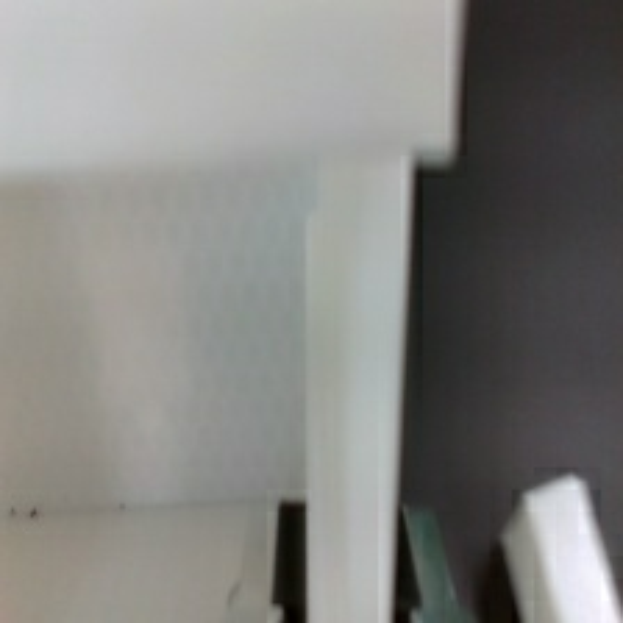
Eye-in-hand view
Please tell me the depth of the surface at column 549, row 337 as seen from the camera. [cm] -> 19.6cm
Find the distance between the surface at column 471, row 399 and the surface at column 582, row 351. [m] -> 0.050m
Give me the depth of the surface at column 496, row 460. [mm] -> 189mm
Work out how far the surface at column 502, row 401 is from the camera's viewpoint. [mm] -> 193mm
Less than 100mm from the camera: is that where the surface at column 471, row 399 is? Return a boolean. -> false
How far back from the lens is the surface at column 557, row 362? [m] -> 0.194m
